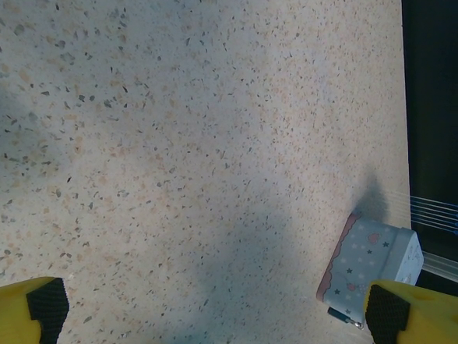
To bring the tool in line with the padlock located at x=347, y=312, nudge it right.
The side of the gripper that the lavender tin located at x=369, y=264 is on is the right.
In the gripper's forward direction, the gap from the tips to the lavender tin located at x=369, y=264 measures 217 mm.
The range from the camera to the padlock located at x=347, y=312 is 364 mm.
